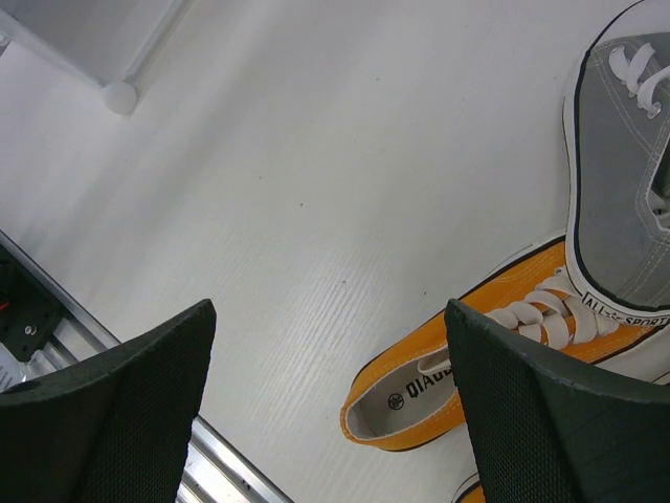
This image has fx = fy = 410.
Were the wrist camera rolled upside down about its lens axis, would the grey shoe near (618, 96) show up to the right or left of the orange shoe near (403, 402)?
left
From the camera's view, which side of the orange shoe near (403, 402) should you push, left or right, to slide it away from the grey shoe near (618, 96)?
right
If the robot collected items in top-down order as shown in the photo, which of the grey shoe near (618, 96) or the orange shoe near (403, 402) would be collected earlier?
the grey shoe
If paint floods the photo upward from the bottom, does the orange shoe near (403, 402) stay clear of it longer than the grey shoe near (618, 96)?
no
